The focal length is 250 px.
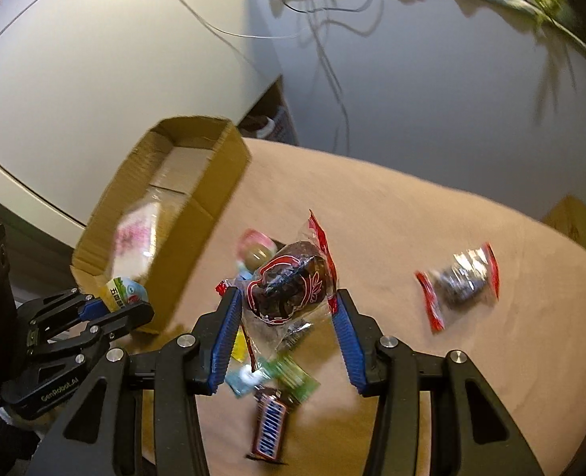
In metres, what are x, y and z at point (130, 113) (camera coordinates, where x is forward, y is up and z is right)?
(0.303, 0.206, -0.268)

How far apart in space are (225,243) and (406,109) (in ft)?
1.892

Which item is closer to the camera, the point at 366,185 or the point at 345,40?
the point at 366,185

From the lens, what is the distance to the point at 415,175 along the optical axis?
740mm

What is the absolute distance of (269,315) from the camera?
10.9 cm

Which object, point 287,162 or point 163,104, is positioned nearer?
point 287,162

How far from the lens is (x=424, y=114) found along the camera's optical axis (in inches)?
20.21

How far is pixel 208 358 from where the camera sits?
0.227 feet

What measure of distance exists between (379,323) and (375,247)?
70 millimetres

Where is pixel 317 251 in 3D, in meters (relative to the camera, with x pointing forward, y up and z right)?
(0.115, -0.007, 0.012)

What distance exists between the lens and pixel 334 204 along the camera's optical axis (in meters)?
0.247

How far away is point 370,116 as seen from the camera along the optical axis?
0.621 metres

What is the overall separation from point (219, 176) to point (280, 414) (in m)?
0.237

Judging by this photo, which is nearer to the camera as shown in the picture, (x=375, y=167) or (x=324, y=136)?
(x=375, y=167)

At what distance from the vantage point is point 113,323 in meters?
0.127

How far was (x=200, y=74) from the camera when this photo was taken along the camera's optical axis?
1.286ft

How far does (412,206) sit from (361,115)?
52.8cm
